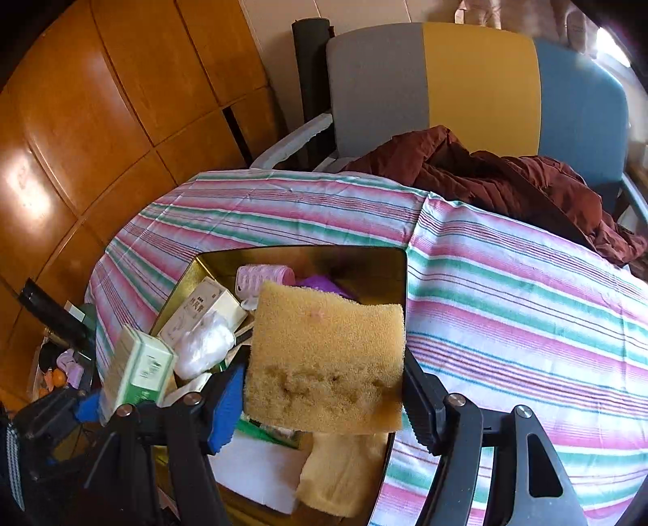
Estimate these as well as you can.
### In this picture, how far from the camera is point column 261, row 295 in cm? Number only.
10.5

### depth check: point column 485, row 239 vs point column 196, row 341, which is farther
point column 485, row 239

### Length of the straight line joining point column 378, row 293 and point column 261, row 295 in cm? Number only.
17.9

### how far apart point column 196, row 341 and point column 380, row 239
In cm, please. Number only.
24.6

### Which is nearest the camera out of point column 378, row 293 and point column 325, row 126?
point column 378, row 293

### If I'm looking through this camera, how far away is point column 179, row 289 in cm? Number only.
28.9

